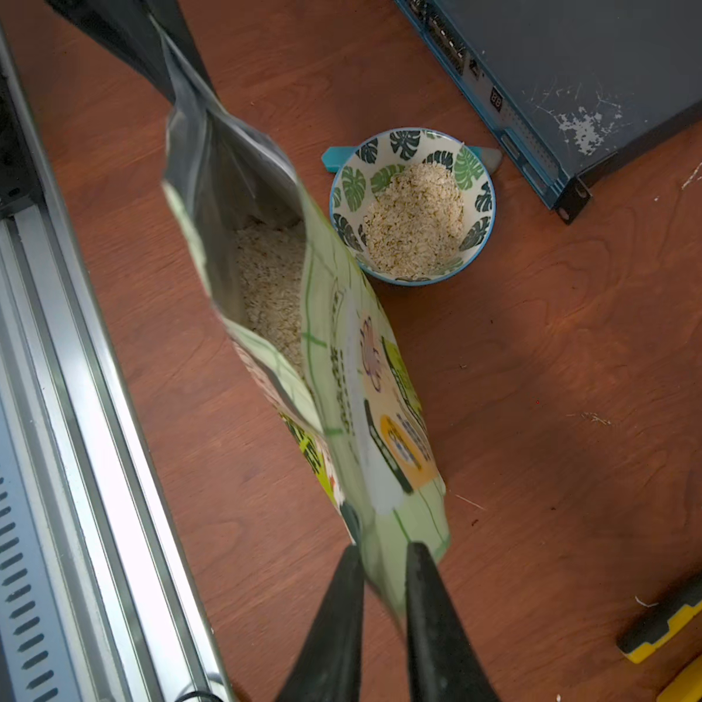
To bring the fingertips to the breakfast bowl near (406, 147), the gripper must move 1.1 cm right, 7.9 cm up and 29.5 cm forward.
